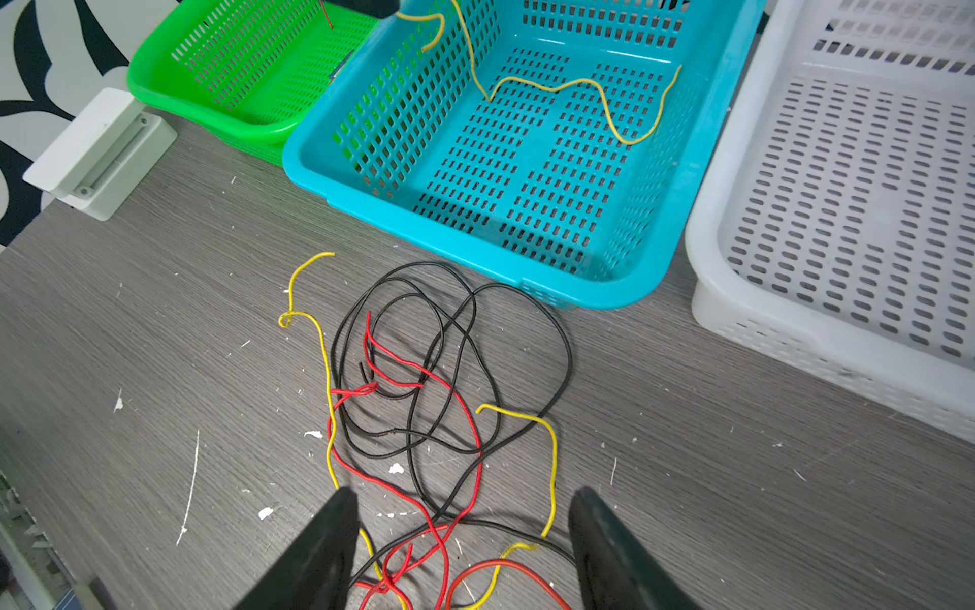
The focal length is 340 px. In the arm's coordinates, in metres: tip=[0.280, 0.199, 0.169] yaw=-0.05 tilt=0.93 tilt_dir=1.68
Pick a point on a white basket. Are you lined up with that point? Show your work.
White basket: at (831, 227)
Going straight down, the gripper lands at: (516, 493)
Error right in the picture ≈ 0.244 m
Error up in the picture ≈ 0.169 m
Picture right, in the arm's axes = (cos(yaw), sin(yaw)) = (cos(-0.05), sin(-0.05)) = (0.999, -0.050)
Picture up, in the arm's axes = (-sin(yaw), cos(yaw)) = (0.050, 0.999)
Move = error right × picture right + error up × picture up = 0.244 × (0.999, -0.050) + 0.169 × (0.050, 0.999) = (0.252, 0.157) m
Target = tip + move = (0.280, 0.199) + (0.252, 0.157) = (0.532, 0.356) m
Length of the move = √(0.252² + 0.157²) = 0.297 m
Lined up (within 0.02 m)? 0.297 ≥ 0.02, so no
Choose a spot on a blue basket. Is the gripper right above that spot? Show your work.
Blue basket: at (509, 183)
Going straight down, the gripper lands at: (516, 493)
Error right in the picture ≈ 0.007 m, after correcting for the viewing angle (in raw pixels, the point is left of the landing spot)
Error up in the picture ≈ 0.243 m
Picture right, in the arm's axes = (cos(yaw), sin(yaw)) = (cos(-0.05), sin(-0.05)) = (0.999, -0.050)
Picture up, in the arm's axes = (-sin(yaw), cos(yaw)) = (0.050, 0.999)
Move = error right × picture right + error up × picture up = 0.007 × (0.999, -0.050) + 0.243 × (0.050, 0.999) = (0.019, 0.242) m
Target = tip + move = (0.280, 0.199) + (0.019, 0.242) = (0.299, 0.441) m
Length of the move = √(0.019² + 0.242²) = 0.243 m
Lined up (within 0.02 m)? 0.243 ≥ 0.02, so no
